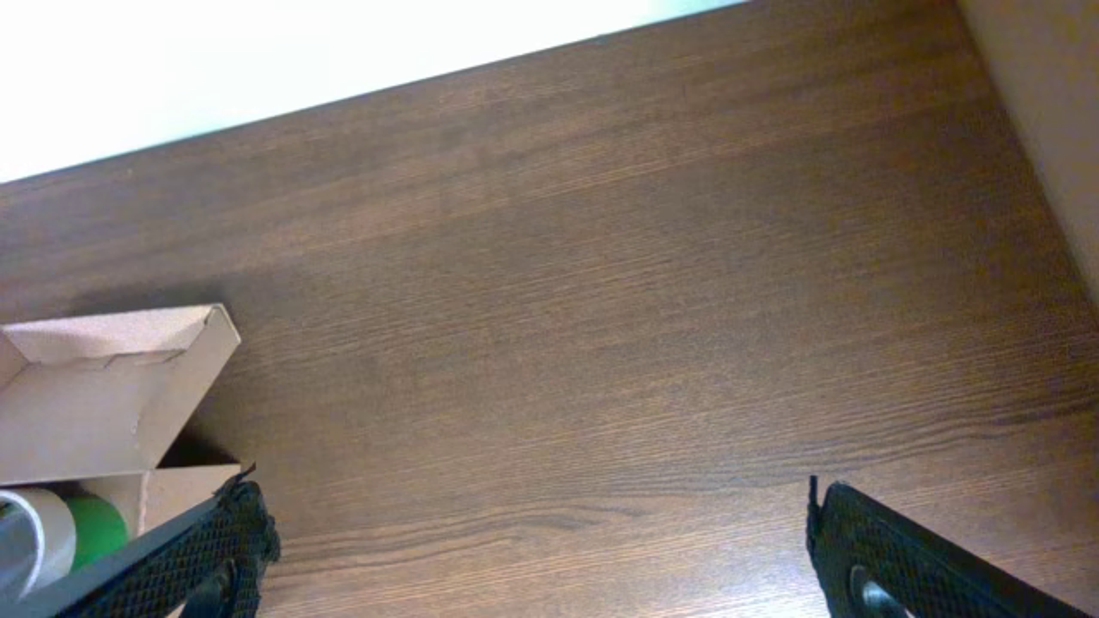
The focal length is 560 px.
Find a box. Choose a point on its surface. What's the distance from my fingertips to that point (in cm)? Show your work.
Where the fingertips would meet: pixel (543, 511), depth ≈ 9.5 cm
Box: pixel (109, 376), depth ≈ 45.8 cm
Ahead = object depth - fingertip depth = 45.8 - 9.5 = 36.3 cm
Right of the fingertips ≈ -36.1 cm
Down from the fingertips ≈ 2.3 cm
Total distance = √(ahead² + right² + down²) = √(36.3² + (-36.1)² + 2.3²) = 51.2 cm
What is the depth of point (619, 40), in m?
0.52
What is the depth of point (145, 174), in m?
0.54
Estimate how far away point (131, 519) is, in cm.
45.7
